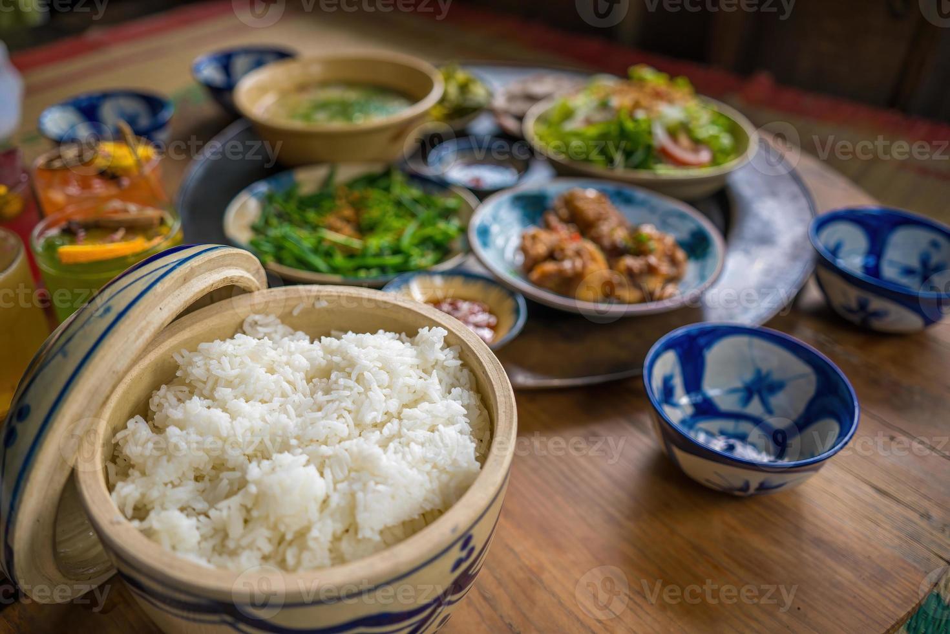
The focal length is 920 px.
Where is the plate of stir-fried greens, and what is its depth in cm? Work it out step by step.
Pixel: (349, 222)
Edges: (224, 222), (466, 224)
Size in pixels = sqrt((466 - 224)^2 + (224 - 222)^2) = 242 px
True size ≈ 19.2 cm
Distance from the camera = focal length * true size / size in pixels = 920 * 19.2 / 242 = 73.0 cm
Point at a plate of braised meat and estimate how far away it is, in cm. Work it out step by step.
Pixel: (598, 247)
Edges: (468, 230), (721, 262)
Size in pixels = sqrt((721 - 468)^2 + (262 - 230)^2) = 255 px
True size ≈ 19.0 cm
Distance from the camera = focal length * true size / size in pixels = 920 * 19.0 / 255 = 68.5 cm
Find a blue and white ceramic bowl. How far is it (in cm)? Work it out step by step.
Pixel: (632, 204)
Edges: (468, 228), (725, 253)
Size in pixels = sqrt((725 - 468)^2 + (253 - 228)^2) = 258 px
True size ≈ 19.8 cm
Distance from the camera = focal length * true size / size in pixels = 920 * 19.8 / 258 = 70.6 cm
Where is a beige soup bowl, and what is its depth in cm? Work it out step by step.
Pixel: (340, 134)
Edges: (242, 113), (441, 96)
Size in pixels = sqrt((441 - 242)^2 + (113 - 96)^2) = 200 px
True size ≈ 17.9 cm
Distance from the camera = focal length * true size / size in pixels = 920 * 17.9 / 200 = 82.3 cm
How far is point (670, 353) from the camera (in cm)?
57.4
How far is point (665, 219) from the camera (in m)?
0.730
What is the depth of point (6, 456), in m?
0.416
